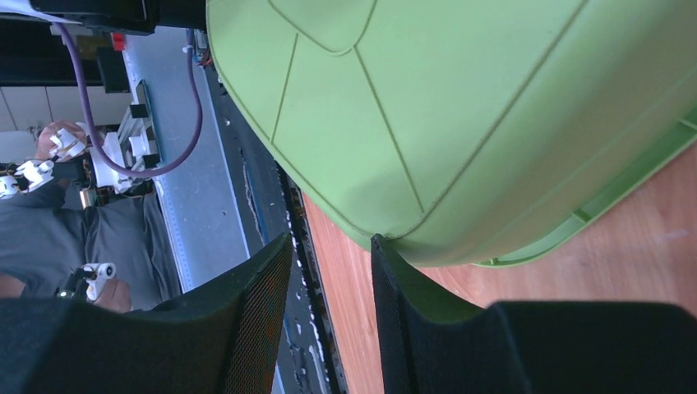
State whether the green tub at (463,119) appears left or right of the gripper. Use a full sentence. The green tub is positioned to the gripper's right.
